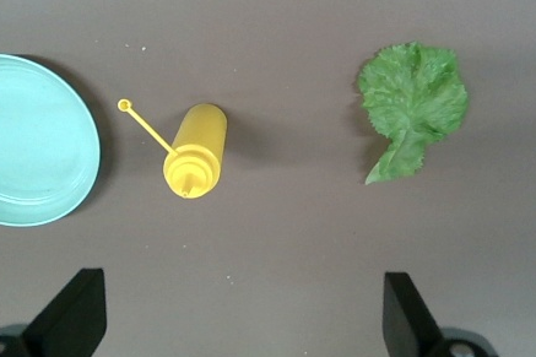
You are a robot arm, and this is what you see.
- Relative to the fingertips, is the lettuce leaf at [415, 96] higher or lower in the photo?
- In the photo, the lettuce leaf at [415, 96] appears higher than the fingertips.
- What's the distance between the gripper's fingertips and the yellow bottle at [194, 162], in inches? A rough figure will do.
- Close to 9 in.
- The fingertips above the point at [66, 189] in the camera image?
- No.
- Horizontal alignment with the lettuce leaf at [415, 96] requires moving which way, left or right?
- Looks like right.
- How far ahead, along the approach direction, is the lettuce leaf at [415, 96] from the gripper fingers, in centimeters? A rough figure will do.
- Approx. 35 cm.
